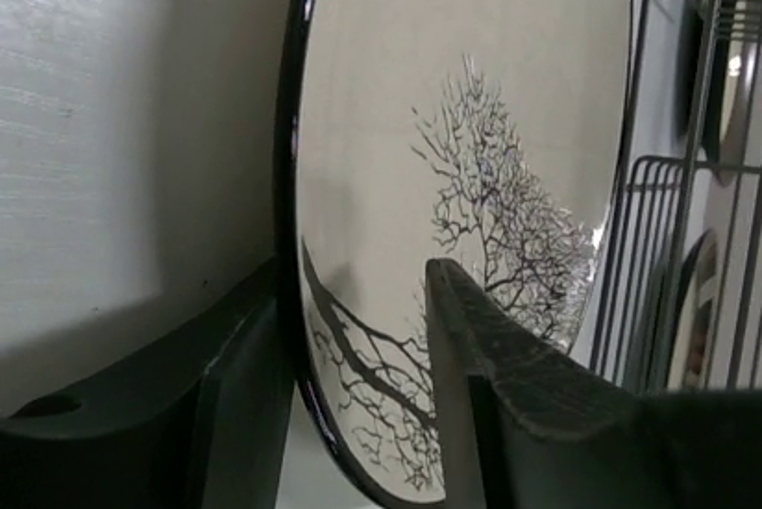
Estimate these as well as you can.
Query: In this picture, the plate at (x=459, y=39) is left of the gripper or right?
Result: Right
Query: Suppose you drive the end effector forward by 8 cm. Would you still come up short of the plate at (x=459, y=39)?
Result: No
